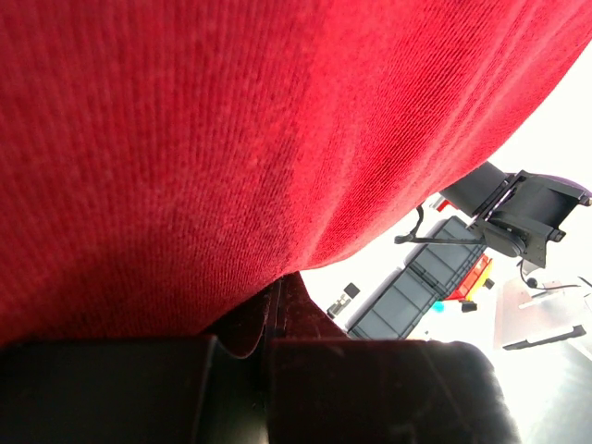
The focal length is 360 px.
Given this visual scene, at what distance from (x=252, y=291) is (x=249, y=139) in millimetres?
49

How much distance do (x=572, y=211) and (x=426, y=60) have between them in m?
0.352

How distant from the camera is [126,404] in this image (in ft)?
0.101

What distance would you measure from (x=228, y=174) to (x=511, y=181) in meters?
0.403

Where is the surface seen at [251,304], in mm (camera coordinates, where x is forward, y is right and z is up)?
(98, -13, -21)

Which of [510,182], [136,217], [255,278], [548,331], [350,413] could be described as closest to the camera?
[350,413]

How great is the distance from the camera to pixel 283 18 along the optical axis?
0.049 meters

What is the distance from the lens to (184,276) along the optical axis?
0.239 ft

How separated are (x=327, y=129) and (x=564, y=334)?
2.614ft

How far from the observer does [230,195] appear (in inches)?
2.61

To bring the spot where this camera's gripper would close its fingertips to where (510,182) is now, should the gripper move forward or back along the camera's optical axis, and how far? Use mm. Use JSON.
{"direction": "forward", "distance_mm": 235}

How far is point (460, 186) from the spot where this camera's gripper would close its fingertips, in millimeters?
320

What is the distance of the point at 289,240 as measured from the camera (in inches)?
3.61

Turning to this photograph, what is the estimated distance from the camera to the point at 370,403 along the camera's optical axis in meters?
0.031

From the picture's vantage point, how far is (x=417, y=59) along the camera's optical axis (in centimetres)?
7.4

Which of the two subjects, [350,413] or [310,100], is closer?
[350,413]

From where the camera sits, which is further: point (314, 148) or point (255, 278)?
point (255, 278)

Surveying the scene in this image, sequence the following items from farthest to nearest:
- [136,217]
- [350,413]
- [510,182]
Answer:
[510,182], [136,217], [350,413]

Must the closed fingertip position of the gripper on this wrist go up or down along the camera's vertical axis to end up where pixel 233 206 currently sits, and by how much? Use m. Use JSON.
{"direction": "up", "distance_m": 0.020}

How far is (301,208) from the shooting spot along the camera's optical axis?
0.085m

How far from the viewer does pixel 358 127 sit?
0.263 ft

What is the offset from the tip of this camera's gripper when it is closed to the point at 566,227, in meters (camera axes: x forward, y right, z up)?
(0.186, 0.257, 0.016)

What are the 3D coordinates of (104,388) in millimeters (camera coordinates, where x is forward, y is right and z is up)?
(32, -17, -14)

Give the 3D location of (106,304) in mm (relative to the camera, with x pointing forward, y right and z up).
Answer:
(65, -35, -14)

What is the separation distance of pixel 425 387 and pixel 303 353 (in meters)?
0.011

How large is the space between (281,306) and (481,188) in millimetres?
366

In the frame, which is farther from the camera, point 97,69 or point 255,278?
point 255,278
